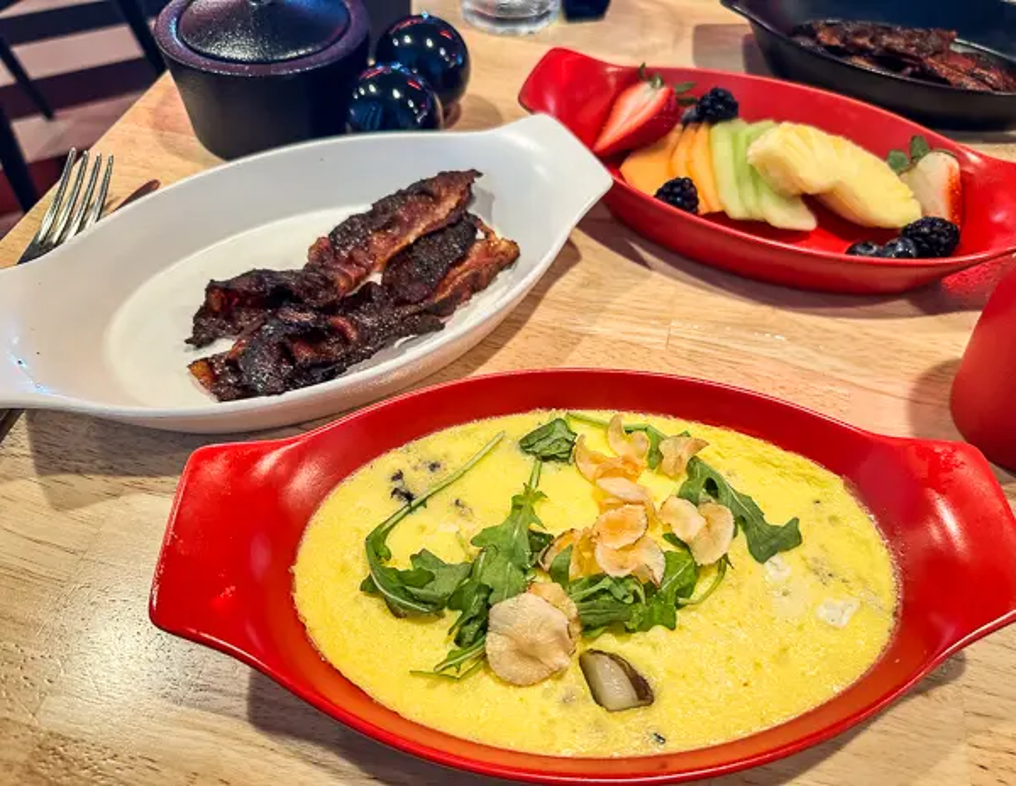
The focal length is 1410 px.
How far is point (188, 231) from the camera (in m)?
0.593
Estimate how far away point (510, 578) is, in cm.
45.2
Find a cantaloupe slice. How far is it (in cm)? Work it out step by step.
Location: (703, 171)
Endpoints: (698, 126), (710, 212)
Span in pixels = √((710 − 698)² + (212 − 126)²) = 87 px
Real span ≈ 3.9 cm
Distance from the camera = focal length × real span / span in pixels = 1410 × 3.9 / 87 = 63.2 cm
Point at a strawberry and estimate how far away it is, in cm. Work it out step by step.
Location: (639, 116)
Endpoints: (598, 154), (669, 87)
Span in pixels = √((669 − 598)² + (154 − 87)²) = 98 px
Real span ≈ 4.5 cm
Distance from the camera = focal length × real span / span in pixels = 1410 × 4.5 / 98 = 64.7 cm
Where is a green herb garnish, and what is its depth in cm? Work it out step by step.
Location: (496, 573)
Endpoints: (447, 669), (541, 461)
Span in pixels = √((541 − 447)² + (669 − 461)²) = 228 px
Real span ≈ 7.4 cm
Distance from the camera = focal length × real span / span in pixels = 1410 × 7.4 / 228 = 45.8 cm
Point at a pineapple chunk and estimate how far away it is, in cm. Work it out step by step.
Location: (833, 175)
Endpoints: (756, 141), (920, 214)
Span in pixels = √((920 − 756)² + (214 − 141)²) = 180 px
Real span ≈ 7.8 cm
Distance from the camera = focal length × real span / span in pixels = 1410 × 7.8 / 180 = 61.1 cm
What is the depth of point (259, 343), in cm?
53.1
